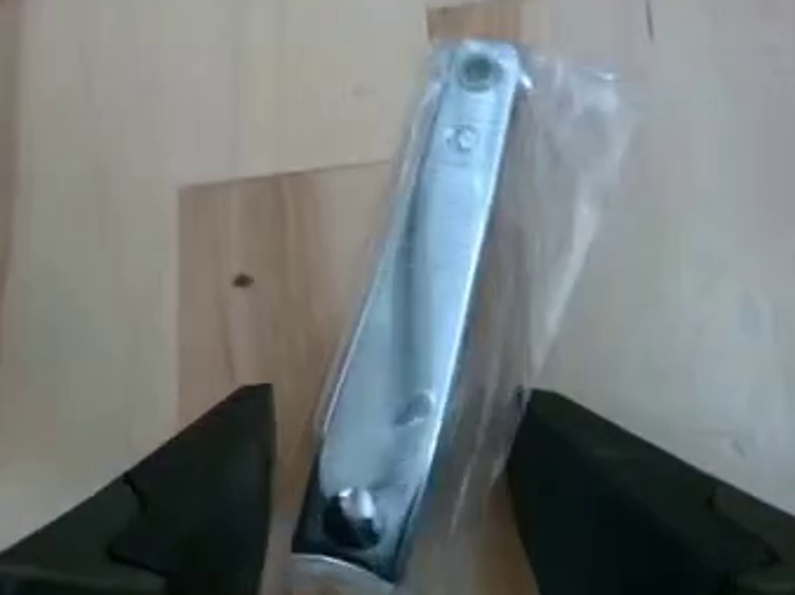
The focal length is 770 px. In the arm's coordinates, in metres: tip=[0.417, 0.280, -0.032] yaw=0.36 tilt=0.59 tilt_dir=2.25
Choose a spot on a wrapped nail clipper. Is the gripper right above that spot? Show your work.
Wrapped nail clipper: at (419, 316)
Going straight down, the gripper lands at: (395, 414)
Gap right in the image ~ 0.006 m
Gap up in the image ~ 0.010 m
Image right, in the arm's axes = (cos(yaw), sin(yaw)) = (cos(0.36), sin(0.36)) = (0.936, 0.352)
Image up, in the arm's axes = (-sin(yaw), cos(yaw)) = (-0.352, 0.936)
Move = gap right * image right + gap up * image up = 0.006 * (0.936, 0.352) + 0.010 * (-0.352, 0.936) = (0.002, 0.011) m
Goal = tip + move = (0.417, 0.280) + (0.002, 0.011) = (0.419, 0.291) m
Length of the move = sqrt(0.002**2 + 0.011**2) = 0.011 m
Lined up (within 0.02 m)? 0.011 < 0.02, so yes
